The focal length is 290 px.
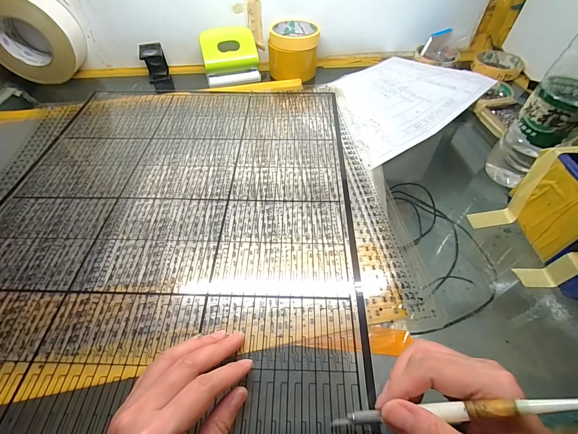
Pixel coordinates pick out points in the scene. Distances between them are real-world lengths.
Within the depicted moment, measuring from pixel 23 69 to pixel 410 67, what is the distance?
726 millimetres

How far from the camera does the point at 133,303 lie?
0.269 meters

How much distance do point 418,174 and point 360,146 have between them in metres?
0.580

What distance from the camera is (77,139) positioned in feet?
1.432

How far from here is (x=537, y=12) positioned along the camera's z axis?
52.4cm

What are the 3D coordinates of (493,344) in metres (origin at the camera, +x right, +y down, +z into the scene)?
(0.295, 0.183, 0.411)

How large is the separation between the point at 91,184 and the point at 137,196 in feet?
0.233

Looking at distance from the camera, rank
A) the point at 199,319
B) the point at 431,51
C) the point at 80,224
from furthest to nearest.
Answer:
the point at 431,51 → the point at 80,224 → the point at 199,319

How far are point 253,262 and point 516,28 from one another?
27.85 inches

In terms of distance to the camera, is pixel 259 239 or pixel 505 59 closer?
pixel 259 239

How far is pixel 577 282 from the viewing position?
0.259 m

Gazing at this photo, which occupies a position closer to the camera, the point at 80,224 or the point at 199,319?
the point at 199,319

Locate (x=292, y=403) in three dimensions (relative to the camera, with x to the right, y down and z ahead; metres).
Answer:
(0.002, 0.144, 0.220)

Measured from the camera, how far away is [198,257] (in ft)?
0.978

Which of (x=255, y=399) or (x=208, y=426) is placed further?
(x=255, y=399)

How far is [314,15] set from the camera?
1.851 feet

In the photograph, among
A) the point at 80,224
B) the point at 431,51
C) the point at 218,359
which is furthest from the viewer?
the point at 431,51

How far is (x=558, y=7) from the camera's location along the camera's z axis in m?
0.483

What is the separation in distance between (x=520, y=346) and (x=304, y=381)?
365 millimetres

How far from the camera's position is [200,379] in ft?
0.637

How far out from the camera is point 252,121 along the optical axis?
45.8cm

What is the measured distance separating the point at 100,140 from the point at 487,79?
630mm

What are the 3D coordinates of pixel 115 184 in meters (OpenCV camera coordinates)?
(-0.225, -0.042, 0.370)
